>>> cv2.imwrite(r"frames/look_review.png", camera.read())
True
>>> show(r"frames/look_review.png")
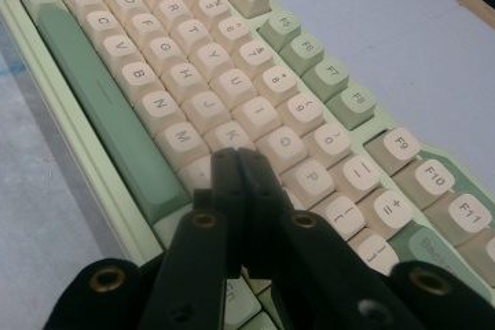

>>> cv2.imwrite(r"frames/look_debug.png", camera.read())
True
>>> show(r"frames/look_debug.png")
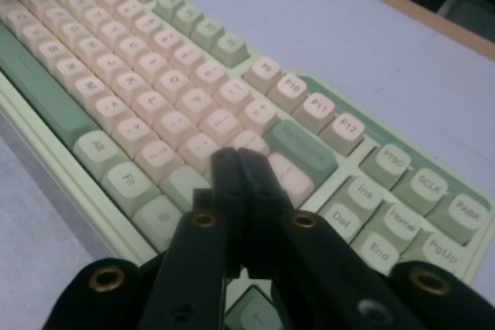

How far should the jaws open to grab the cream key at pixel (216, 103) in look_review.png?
1.6 centimeters

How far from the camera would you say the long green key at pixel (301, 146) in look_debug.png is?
14.9 centimeters

